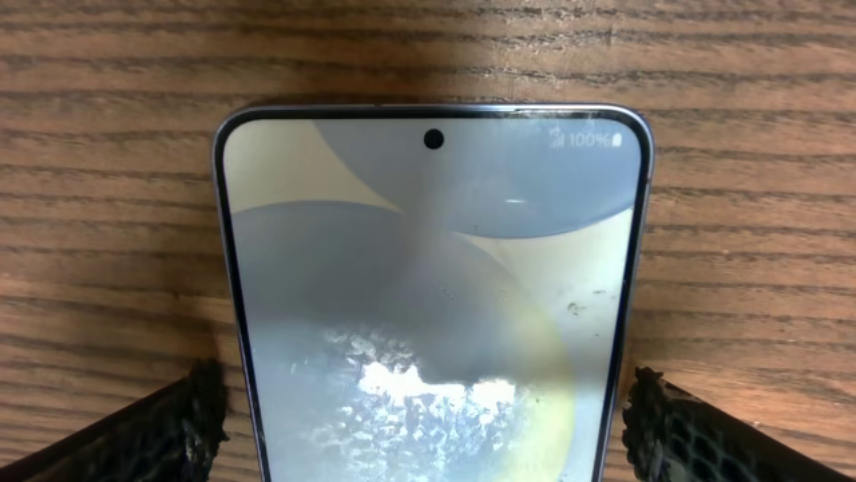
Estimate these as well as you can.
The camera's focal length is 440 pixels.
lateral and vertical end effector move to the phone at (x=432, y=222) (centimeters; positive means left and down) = (-0.2, -3.8)
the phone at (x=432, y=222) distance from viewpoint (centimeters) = 8.4
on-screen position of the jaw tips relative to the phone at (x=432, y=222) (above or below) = below
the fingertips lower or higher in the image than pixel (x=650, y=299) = lower
